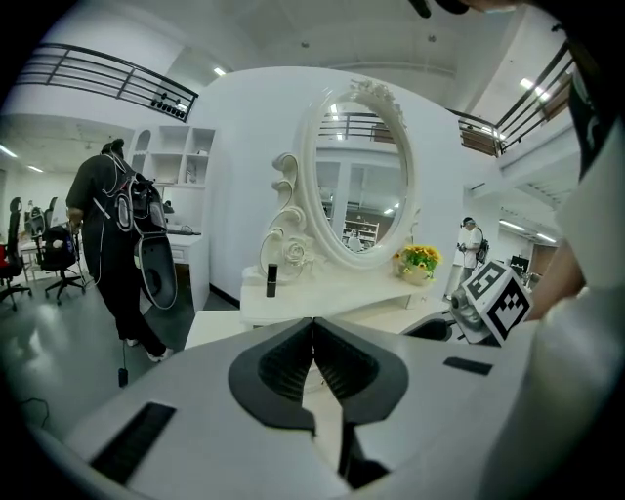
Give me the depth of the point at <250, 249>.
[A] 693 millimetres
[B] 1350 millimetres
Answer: B
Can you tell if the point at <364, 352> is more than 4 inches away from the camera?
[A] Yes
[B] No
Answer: B
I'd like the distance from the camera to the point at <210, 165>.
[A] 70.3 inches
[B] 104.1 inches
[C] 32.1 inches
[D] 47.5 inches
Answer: D
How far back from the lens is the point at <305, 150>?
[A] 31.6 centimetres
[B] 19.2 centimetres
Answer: A
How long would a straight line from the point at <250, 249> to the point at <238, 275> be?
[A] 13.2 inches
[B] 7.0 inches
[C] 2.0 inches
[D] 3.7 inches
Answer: A
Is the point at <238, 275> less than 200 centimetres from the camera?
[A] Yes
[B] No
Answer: A
